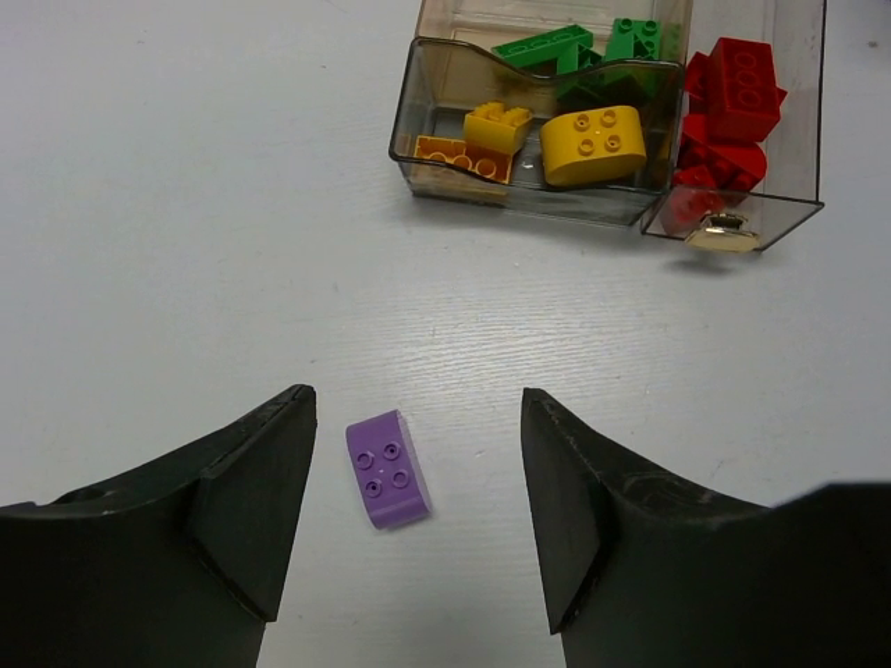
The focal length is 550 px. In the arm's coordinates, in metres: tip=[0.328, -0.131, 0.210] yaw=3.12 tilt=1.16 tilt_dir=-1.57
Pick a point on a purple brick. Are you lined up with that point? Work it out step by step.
Purple brick: at (379, 441)
Where the gripper would land, going straight down: (445, 452)
Offset right in the image ≈ -0.036 m
Offset up in the image ≈ 0.003 m
Image right, in the arm's axes = (cos(yaw), sin(yaw)) = (cos(3.12), sin(3.12)) = (-1.000, 0.022)
Image up, in the arm's axes = (-sin(yaw), cos(yaw)) = (-0.022, -1.000)
Move = offset right × image right + offset up × image up = -0.036 × (-1.000, 0.022) + 0.003 × (-0.022, -1.000) = (0.036, -0.004) m
New position = tip + move = (0.328, -0.131) + (0.036, -0.004) = (0.364, -0.135) m
Distance to move = √(0.036² + (-0.004)²) = 0.036 m
Lined up (within 0.02 m)? 0.036 ≥ 0.02, so no
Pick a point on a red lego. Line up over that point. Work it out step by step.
Red lego: at (744, 98)
Where the gripper would land, going straight down: (445, 452)
Offset right in the image ≈ 0.178 m
Offset up in the image ≈ 0.200 m
Image right, in the arm's axes = (cos(yaw), sin(yaw)) = (cos(3.12), sin(3.12)) = (-1.000, 0.022)
Image up, in the arm's axes = (-sin(yaw), cos(yaw)) = (-0.022, -1.000)
Move = offset right × image right + offset up × image up = 0.178 × (-1.000, 0.022) + 0.200 × (-0.022, -1.000) = (-0.182, -0.196) m
New position = tip + move = (0.328, -0.131) + (-0.182, -0.196) = (0.146, -0.327) m
Distance to move = √((-0.182)² + (-0.196)²) = 0.267 m
Already lined up (within 0.02 m)? 0.267 ≥ 0.02, so no
